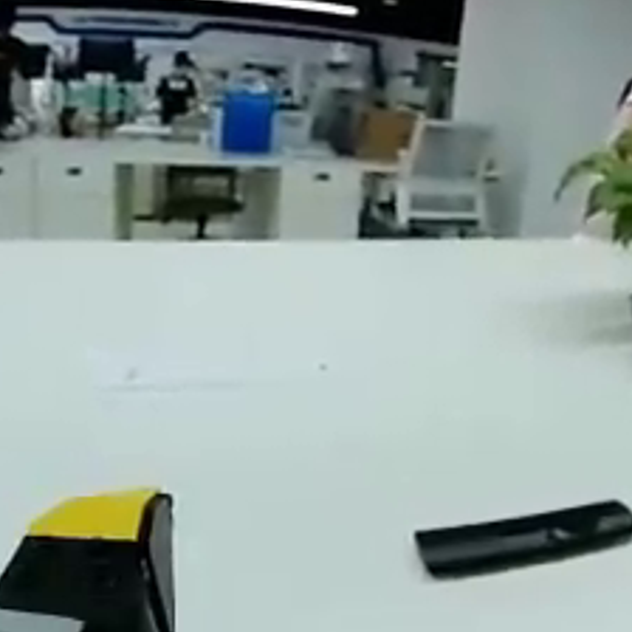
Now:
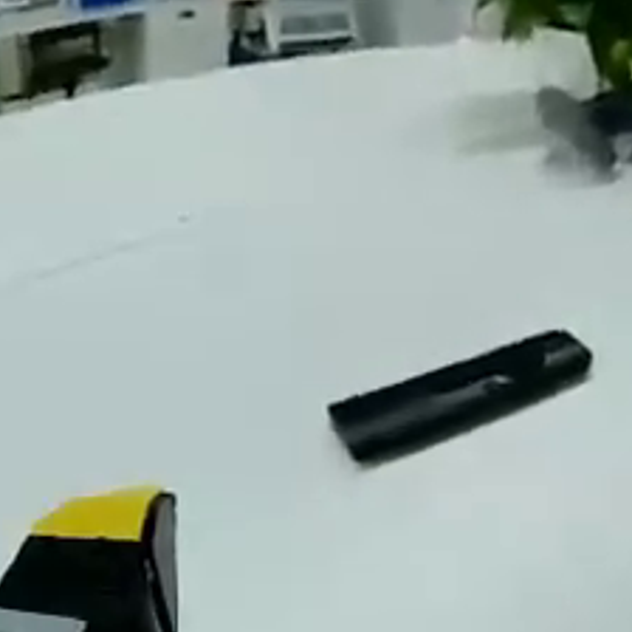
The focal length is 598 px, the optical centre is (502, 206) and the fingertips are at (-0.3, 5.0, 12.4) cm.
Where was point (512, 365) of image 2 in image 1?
[571, 523]
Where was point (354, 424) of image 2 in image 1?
[434, 548]
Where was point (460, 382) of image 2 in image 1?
[526, 529]
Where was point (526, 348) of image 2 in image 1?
[585, 511]
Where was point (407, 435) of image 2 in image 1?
[479, 563]
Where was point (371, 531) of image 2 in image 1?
out of view
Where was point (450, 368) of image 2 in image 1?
[518, 519]
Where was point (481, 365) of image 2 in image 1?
[545, 519]
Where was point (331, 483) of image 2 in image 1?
[406, 592]
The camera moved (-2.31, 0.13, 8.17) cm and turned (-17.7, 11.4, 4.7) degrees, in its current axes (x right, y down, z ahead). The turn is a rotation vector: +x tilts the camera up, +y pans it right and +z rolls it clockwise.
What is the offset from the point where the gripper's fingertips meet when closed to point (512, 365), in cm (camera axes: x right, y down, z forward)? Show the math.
Match in image 1: (571, 523)
Lens distortion: too large to triangulate
Depth ≈ 32.8 cm
Right of the camera ≈ 0.6 cm
Down from the camera ≈ 8.9 cm
Offset = (right, down, depth) − fingertips = (0.6, 8.9, 32.8) − (-0.3, 5.0, 12.4) = (0.9, 3.9, 20.4) cm
Between the fingers? no
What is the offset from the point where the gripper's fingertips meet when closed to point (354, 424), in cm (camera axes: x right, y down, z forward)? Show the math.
Match in image 1: (434, 548)
Lens distortion: too large to triangulate
Depth ≈ 27.5 cm
Right of the camera ≈ -7.3 cm
Down from the camera ≈ 10.7 cm
Offset = (right, down, depth) − fingertips = (-7.3, 10.7, 27.5) − (-0.3, 5.0, 12.4) = (-7.0, 5.7, 15.1) cm
Between the fingers? no
